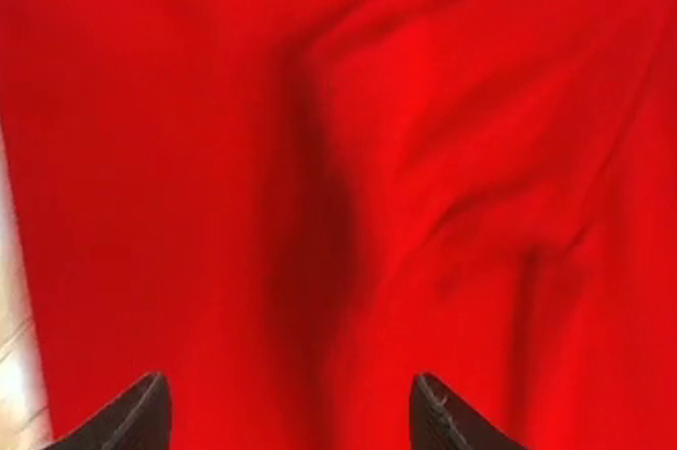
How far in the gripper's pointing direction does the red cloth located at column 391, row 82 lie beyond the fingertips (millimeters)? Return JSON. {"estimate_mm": 96}
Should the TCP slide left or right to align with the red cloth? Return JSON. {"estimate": "right"}
